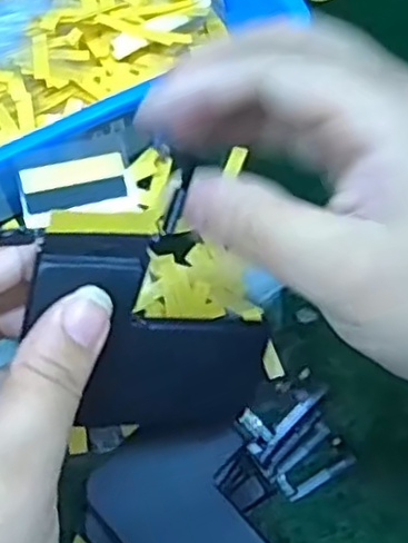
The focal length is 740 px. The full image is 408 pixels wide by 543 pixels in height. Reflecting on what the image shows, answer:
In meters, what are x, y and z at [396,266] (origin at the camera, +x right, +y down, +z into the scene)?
(0.044, -0.002, 0.180)

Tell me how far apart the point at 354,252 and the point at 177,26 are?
0.655ft

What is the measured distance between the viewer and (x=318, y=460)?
0.30 m

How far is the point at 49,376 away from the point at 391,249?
88 mm

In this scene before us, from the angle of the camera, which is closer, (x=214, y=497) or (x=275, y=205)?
(x=275, y=205)

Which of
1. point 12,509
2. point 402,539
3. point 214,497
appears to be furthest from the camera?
point 402,539

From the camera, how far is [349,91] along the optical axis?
18.6cm

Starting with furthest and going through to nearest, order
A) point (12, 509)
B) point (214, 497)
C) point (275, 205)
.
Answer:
point (214, 497), point (275, 205), point (12, 509)

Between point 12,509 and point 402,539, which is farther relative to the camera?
point 402,539

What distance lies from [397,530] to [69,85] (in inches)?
8.79

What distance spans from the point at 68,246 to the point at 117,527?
0.370 feet

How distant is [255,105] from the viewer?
202 mm

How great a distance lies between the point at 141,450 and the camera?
0.26 metres

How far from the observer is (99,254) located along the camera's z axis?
19.7 centimetres

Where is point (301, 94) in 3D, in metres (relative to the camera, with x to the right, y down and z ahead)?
(0.025, -0.046, 0.191)

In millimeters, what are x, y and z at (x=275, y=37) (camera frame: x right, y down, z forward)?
(19, -62, 191)

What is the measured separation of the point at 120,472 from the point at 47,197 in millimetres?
104

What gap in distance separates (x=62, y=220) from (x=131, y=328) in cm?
4.0

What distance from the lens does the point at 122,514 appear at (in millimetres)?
258

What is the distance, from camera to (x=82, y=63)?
0.34 m

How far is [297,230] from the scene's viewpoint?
0.19m

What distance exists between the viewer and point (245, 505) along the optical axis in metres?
0.29
